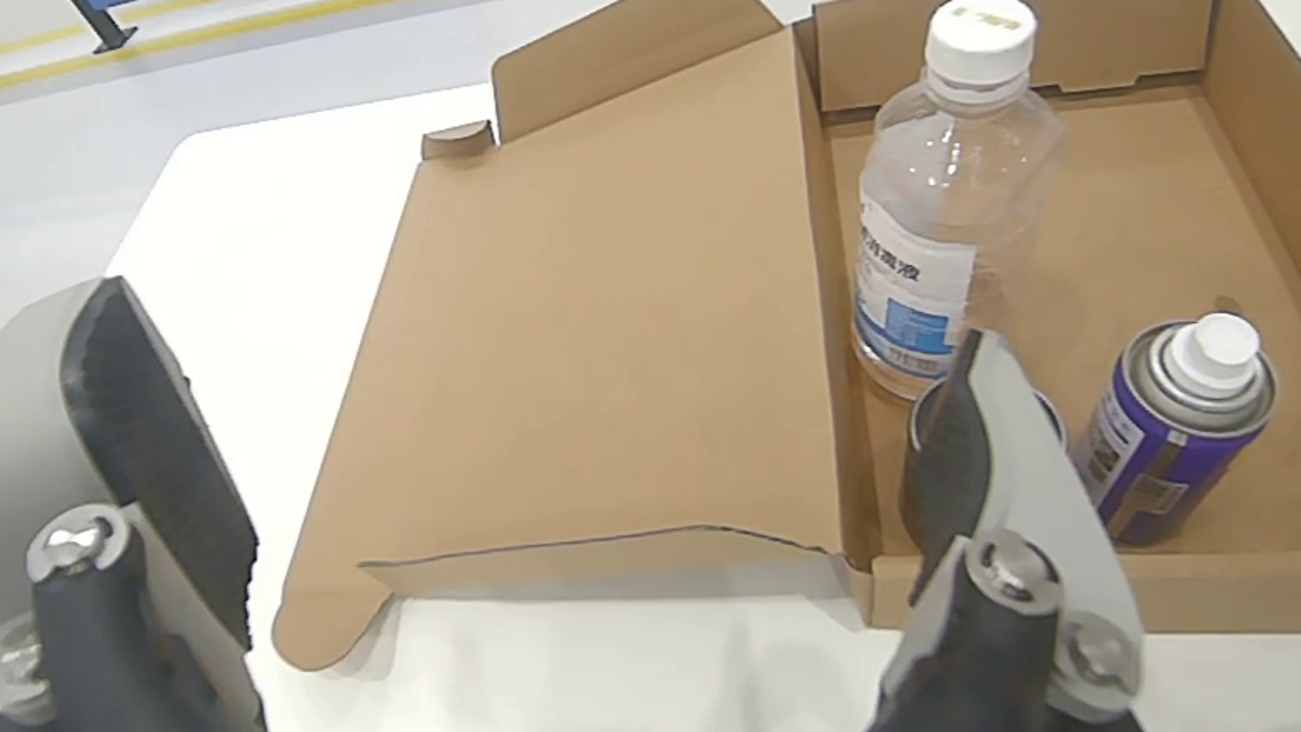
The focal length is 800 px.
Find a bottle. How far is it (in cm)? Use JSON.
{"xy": [963, 154], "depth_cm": 25.3}
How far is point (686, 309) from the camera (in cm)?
36.8
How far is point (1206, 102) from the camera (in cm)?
41.2
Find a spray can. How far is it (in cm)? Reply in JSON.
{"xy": [1193, 392], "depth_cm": 23.2}
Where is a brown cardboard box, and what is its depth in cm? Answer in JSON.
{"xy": [607, 367], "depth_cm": 37.3}
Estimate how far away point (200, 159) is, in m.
0.664
